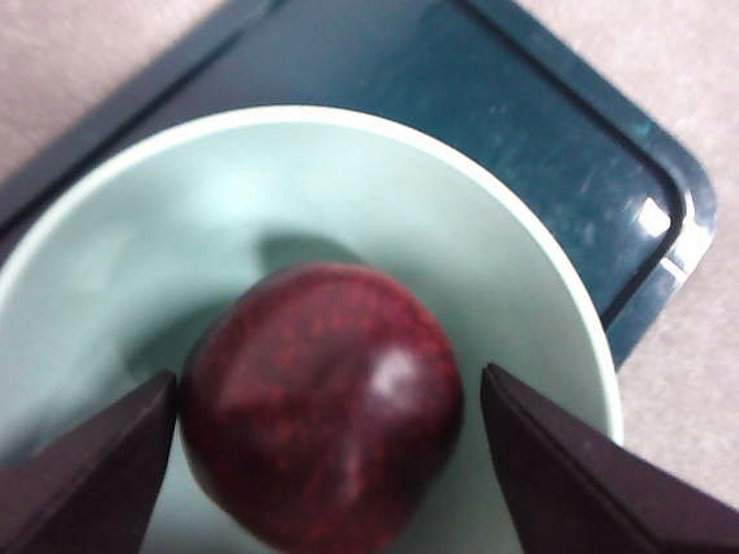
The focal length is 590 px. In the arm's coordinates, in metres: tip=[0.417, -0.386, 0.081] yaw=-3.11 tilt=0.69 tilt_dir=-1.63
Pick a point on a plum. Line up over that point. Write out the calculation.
Plum: at (322, 406)
Spot straight below the gripper: (336, 384)
Offset right in the image: about -0.004 m
Offset up in the image: about -0.006 m
Image right, in the arm's axes = (cos(yaw), sin(yaw)) = (cos(-3.11), sin(-3.11)) = (-1.000, -0.032)
Image up, in the arm's axes = (-sin(yaw), cos(yaw)) = (0.032, -1.000)
Move = offset right * image right + offset up * image up = -0.004 * (-1.000, -0.032) + (-0.006) * (0.032, -1.000) = (0.004, 0.006) m
Goal = tip + move = (0.417, -0.386) + (0.004, 0.006) = (0.421, -0.380) m
Length of the move = sqrt(0.004^2 + 0.006^2) = 0.007 m
Lined up before moving (within 0.02 m)? 0.007 < 0.02, so yes
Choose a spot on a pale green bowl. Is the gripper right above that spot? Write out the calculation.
Pale green bowl: at (112, 266)
Spot straight below the gripper: (336, 384)
Offset right in the image: about -0.050 m
Offset up in the image: about 0.027 m
Image right, in the arm's axes = (cos(yaw), sin(yaw)) = (cos(-3.11), sin(-3.11)) = (-1.000, -0.032)
Image up, in the arm's axes = (-sin(yaw), cos(yaw)) = (0.032, -1.000)
Move = offset right * image right + offset up * image up = -0.050 * (-1.000, -0.032) + 0.027 * (0.032, -1.000) = (0.051, -0.025) m
Goal = tip + move = (0.417, -0.386) + (0.051, -0.025) = (0.468, -0.411) m
Length of the move = sqrt(0.051^2 + (-0.025)^2) = 0.057 m
Lined up (within 0.02 m)? 0.057 >= 0.02, so no
